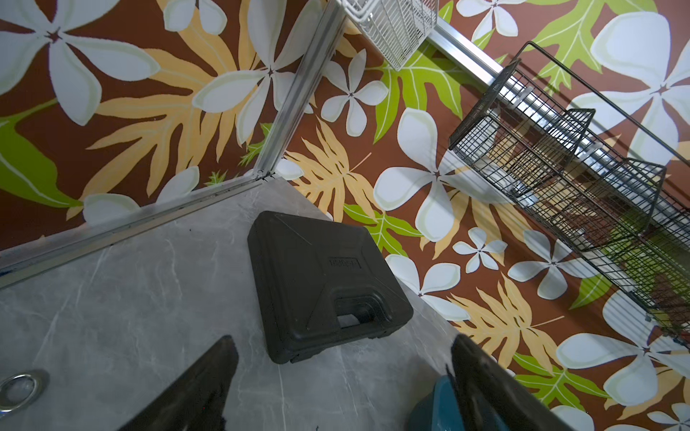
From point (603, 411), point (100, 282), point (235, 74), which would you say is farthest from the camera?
point (603, 411)

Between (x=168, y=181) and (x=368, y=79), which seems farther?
(x=368, y=79)

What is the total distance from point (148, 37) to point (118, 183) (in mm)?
176

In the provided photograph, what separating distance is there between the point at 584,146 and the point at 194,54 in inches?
21.89

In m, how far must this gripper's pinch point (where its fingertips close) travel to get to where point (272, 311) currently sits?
0.208

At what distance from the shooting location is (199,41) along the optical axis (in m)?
0.278

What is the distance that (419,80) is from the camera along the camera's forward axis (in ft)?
1.473

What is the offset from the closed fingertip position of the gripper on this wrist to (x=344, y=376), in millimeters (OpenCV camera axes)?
(1, 151, 222)

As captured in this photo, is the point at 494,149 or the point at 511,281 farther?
the point at 511,281

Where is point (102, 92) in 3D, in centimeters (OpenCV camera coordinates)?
(-22.9, -10.8, 23.0)

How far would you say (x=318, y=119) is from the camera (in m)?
0.534

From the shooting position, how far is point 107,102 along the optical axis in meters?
0.239

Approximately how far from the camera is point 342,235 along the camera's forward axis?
0.423 m

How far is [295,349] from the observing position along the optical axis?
257 mm

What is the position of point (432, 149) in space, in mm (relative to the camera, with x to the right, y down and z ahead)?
(177, -117, 476)

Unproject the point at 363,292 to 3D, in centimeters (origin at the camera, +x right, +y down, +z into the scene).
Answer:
(2.9, 10.9, 35.4)

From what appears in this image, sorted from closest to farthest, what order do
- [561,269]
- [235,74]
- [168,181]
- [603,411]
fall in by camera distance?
[235,74] < [168,181] < [561,269] < [603,411]

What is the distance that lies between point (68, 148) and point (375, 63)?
45.5 cm

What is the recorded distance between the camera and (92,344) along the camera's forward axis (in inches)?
8.21

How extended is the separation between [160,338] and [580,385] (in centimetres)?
79.1

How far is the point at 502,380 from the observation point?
2.75 inches

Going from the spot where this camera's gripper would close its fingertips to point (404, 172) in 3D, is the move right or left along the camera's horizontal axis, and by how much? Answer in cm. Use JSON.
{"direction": "right", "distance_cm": 12.8}

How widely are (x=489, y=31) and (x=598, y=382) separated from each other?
2.273 feet

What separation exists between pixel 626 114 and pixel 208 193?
0.671 m

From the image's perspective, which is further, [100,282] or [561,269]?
[561,269]

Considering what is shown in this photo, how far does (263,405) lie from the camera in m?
0.247

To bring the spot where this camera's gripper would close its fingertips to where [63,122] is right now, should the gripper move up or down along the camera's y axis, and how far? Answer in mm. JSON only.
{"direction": "up", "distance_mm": 128}
